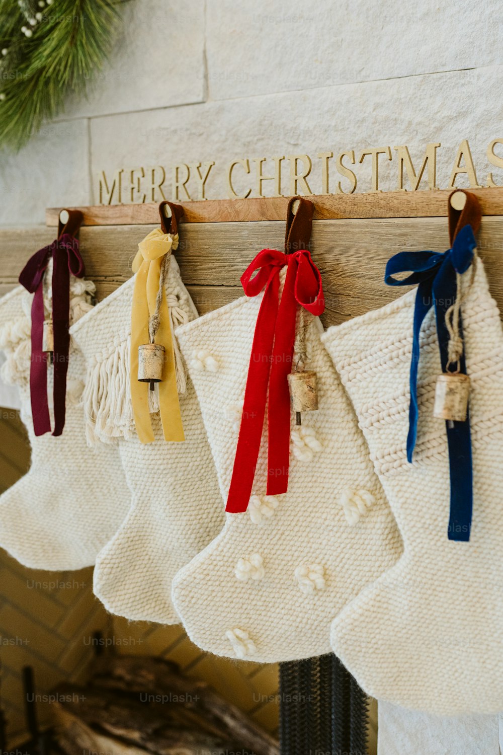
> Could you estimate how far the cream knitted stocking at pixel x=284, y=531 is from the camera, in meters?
1.129 m.
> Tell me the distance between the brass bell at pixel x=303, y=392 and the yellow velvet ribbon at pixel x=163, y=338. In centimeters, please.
I'd say 22.2 cm.
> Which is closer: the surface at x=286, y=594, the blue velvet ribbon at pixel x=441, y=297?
That would be the blue velvet ribbon at pixel x=441, y=297.
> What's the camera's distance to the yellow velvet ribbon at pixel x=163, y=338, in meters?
Roughly 1.182 m.
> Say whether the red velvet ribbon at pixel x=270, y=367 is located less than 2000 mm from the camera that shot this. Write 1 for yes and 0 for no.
1
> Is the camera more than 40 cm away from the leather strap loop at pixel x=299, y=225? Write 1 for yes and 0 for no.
1
